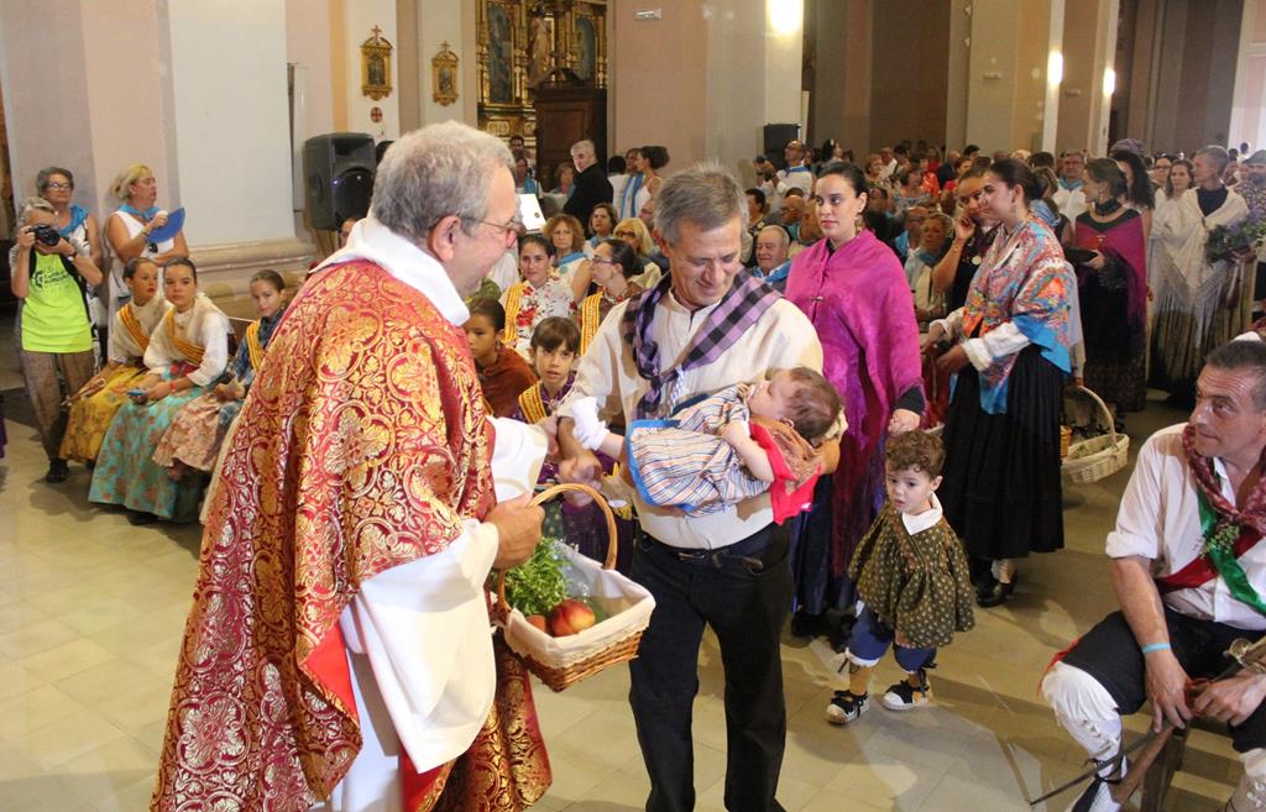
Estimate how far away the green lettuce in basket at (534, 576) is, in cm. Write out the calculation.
Opposite edges: (546, 536), (546, 616)
Actual size: about 16.5 cm
Size in pixels = 616 - 536 = 80 px
Focal length: about 1150 px
Distance = focal length * actual size / size in pixels = 1150 * 16.5 / 80 = 237.2 cm
